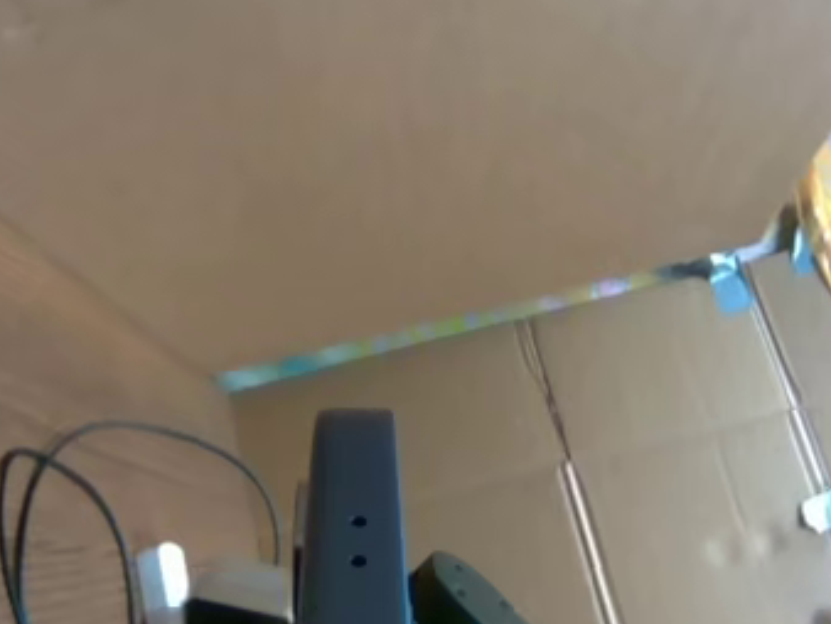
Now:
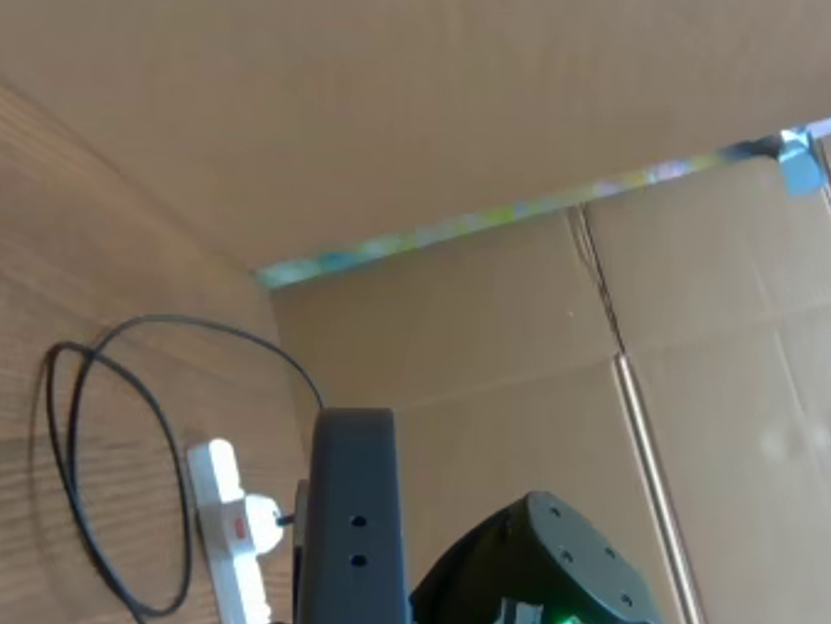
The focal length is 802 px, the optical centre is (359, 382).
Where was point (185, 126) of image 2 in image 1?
[148, 242]
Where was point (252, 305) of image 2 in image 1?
[209, 409]
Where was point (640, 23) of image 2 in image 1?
[573, 161]
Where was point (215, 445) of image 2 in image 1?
[164, 549]
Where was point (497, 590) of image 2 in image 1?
moved
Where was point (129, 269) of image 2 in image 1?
[87, 375]
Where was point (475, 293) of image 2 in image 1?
[428, 400]
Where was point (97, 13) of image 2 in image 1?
[68, 143]
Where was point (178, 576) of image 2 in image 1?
out of view
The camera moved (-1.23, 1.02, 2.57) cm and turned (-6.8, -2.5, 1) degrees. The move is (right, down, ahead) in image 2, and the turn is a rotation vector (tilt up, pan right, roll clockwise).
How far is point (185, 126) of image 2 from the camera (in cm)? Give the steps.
Same point in image 1: (148, 242)
Lens distortion: small
Corrected for the turn = (148, 242) rotated by (6.8, 2.5, -1) degrees = (176, 147)
Parallax in y = 147 - 126 = 21 px
Pixels from centre = 147 - 382 = -235 px
Depth = (focal length * move down - pixels from centre * move ahead) / parallax = (802 * 1.02 - (-235) * 2.57) / 21 = (818.04 - (-603.95)) / 21 = 1421.99 / 21 = 67.7 cm
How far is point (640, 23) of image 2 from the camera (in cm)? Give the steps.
Same point in image 1: (573, 161)
Lens distortion: small
Corrected for the turn = (573, 161) rotated by (6.8, 2.5, -1) degrees = (616, 47)
Parallax in x = 616 - 640 = -24 px
Pixels from centre = 616 - 359 = 257 px
Depth = (focal length * move right - pixels from centre * move ahead) / parallax = (802 * (-1.23) - 257 * 2.57) / (-24) = (-986.46 - 660.49) / (-24) = -1646.95 / (-24) = 68.6 cm
